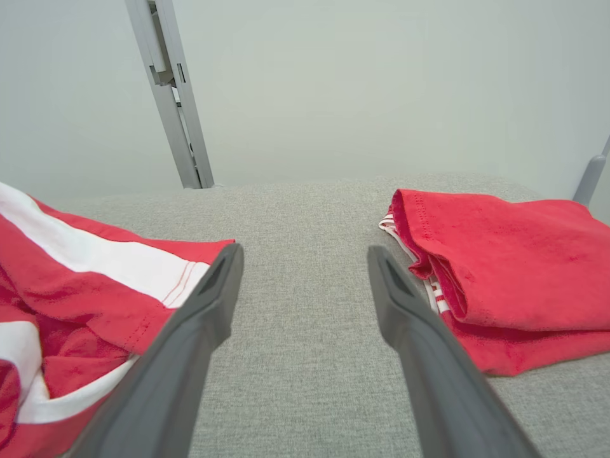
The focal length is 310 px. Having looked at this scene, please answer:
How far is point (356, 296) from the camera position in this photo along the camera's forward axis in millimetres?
243

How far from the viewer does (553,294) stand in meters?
0.209

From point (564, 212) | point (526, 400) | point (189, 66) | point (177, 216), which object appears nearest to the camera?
point (526, 400)

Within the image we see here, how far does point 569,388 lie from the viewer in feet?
0.599

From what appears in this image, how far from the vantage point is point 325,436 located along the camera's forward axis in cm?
16.7

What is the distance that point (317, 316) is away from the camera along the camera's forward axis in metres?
0.228

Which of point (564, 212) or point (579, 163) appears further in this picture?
point (579, 163)

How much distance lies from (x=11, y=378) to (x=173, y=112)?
1.983 ft

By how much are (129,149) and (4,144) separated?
0.926 ft

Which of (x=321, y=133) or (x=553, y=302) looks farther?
(x=321, y=133)

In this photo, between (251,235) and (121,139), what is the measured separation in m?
0.540

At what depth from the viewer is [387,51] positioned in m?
0.618

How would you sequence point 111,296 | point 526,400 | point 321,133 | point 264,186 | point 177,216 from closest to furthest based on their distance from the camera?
point 526,400 → point 111,296 → point 177,216 → point 264,186 → point 321,133

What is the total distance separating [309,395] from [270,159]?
1.974 feet

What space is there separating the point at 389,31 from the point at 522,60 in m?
0.289

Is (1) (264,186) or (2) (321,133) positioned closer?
(1) (264,186)

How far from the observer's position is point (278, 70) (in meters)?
0.622

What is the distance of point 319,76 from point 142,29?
347 millimetres

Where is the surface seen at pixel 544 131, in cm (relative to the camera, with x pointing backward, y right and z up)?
(-72.9, 55.4, 22.6)

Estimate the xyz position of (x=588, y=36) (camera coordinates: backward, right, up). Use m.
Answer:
(-0.620, 0.574, 0.389)

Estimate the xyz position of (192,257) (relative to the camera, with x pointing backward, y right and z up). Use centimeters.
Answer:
(-26.2, -9.5, -2.4)

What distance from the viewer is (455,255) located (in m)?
0.225

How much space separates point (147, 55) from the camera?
590 mm
